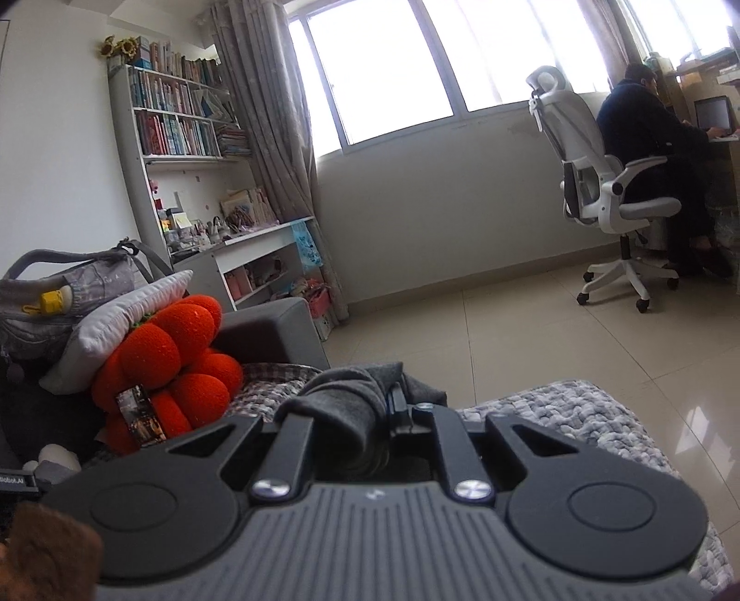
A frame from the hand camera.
**How distant is point x=185, y=171 from point x=447, y=309 (meters)? Answer in JSON.**
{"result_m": 1.70}

**Depth to point x=449, y=277, please. [meters] Answer in JSON.**
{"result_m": 2.15}

**Where along the depth axis is point x=185, y=171, counting from the camera (meters)? Answer in JSON.**
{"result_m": 1.63}

**Not the pixel distance, the real one: how far is point x=524, y=345 from point x=400, y=321 (meters)? Answer in JSON.**
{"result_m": 0.81}

